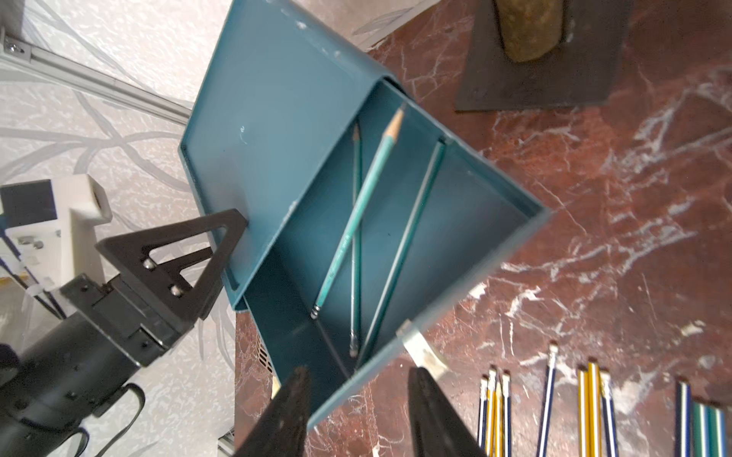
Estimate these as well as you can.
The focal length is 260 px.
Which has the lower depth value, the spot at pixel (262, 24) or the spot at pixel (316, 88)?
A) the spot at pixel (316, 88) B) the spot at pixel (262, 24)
A
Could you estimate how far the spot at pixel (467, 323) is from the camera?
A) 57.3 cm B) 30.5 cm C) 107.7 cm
B
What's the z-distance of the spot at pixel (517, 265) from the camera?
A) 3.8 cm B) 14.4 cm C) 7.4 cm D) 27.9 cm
D
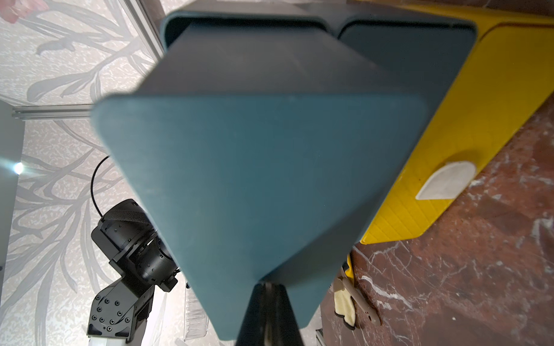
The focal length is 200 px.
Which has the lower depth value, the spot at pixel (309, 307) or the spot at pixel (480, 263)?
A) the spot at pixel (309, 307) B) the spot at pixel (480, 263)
A
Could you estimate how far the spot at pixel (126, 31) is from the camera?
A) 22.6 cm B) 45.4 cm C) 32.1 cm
B
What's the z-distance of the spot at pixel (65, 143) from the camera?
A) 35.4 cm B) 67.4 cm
B
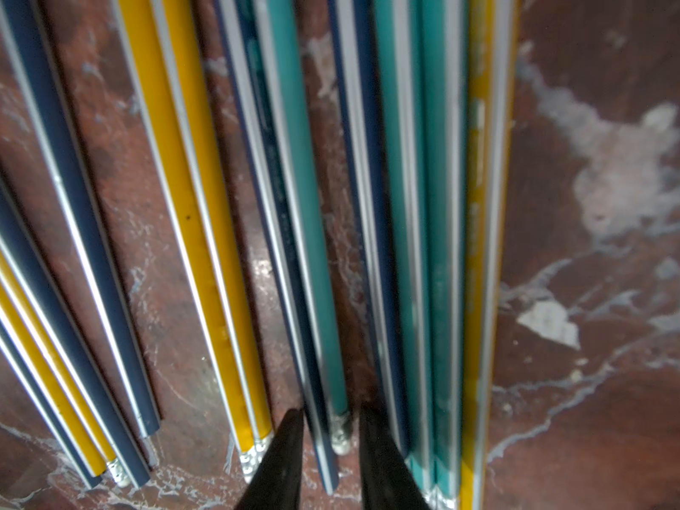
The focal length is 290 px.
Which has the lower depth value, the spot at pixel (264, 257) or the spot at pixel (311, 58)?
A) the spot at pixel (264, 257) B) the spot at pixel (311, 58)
B
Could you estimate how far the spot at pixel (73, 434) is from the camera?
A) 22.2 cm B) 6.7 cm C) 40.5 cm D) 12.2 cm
D
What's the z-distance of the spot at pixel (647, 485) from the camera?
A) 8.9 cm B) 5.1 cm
A
